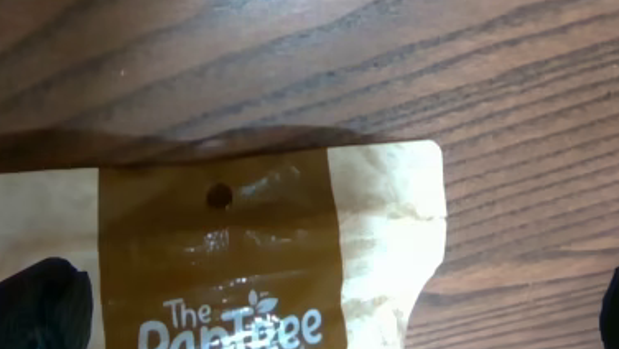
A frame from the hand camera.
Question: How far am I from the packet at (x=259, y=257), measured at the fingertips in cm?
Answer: Approximately 6.7 centimetres

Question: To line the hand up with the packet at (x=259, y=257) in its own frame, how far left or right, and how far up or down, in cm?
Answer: 2.2 centimetres left and 3.8 centimetres down

